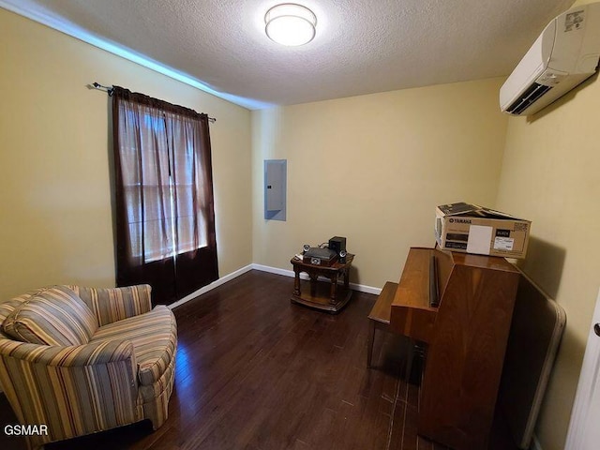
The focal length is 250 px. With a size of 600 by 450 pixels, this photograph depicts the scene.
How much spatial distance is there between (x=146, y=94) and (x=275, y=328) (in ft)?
8.64

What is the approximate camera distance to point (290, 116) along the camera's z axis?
351 centimetres

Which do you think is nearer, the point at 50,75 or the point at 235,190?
the point at 50,75

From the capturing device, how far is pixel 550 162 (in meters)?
1.52

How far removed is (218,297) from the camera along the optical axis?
3.16m

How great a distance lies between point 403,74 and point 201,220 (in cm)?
271

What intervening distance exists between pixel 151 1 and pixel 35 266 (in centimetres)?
196

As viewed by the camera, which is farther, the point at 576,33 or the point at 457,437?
the point at 457,437

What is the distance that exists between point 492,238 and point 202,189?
9.32 ft

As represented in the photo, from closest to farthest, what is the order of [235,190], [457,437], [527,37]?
1. [457,437]
2. [527,37]
3. [235,190]

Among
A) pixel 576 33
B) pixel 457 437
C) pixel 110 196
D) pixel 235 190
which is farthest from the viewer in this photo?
pixel 235 190

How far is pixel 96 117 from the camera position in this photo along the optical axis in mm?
2068

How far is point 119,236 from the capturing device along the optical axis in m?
2.25

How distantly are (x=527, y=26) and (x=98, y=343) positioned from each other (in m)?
3.23

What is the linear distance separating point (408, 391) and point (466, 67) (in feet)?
9.03

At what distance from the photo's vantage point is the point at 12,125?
1657mm

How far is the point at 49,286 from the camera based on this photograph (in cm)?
184

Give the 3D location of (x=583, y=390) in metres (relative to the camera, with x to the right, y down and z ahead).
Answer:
(1.19, 0.69, 1.04)

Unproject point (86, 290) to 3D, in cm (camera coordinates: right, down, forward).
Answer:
(-155, 47, 182)

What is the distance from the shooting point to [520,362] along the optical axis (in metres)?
1.51

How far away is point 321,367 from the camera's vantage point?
2.01 metres

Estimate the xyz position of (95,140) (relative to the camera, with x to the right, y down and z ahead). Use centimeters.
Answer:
(-171, -71, 208)
